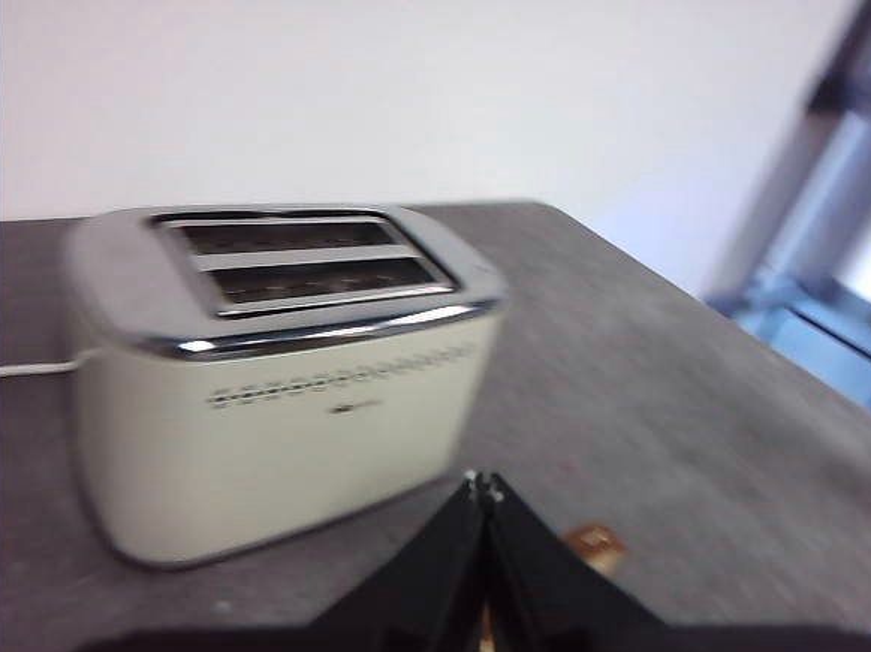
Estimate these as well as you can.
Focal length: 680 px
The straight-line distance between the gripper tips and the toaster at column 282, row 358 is twenty-four centimetres.
